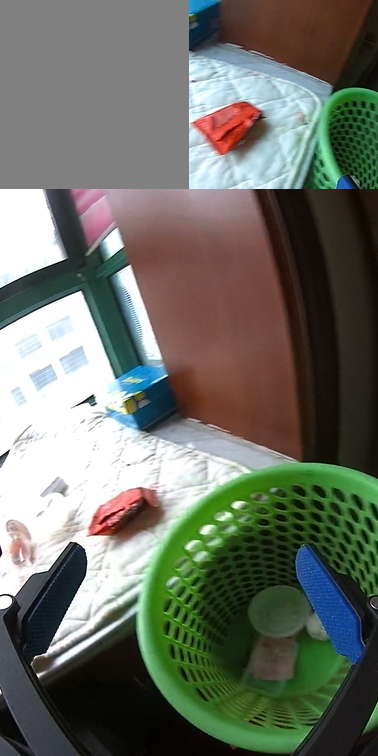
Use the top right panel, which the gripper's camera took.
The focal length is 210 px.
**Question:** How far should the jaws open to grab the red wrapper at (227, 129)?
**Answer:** ~0.084m

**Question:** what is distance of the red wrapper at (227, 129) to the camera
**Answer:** ~0.287m

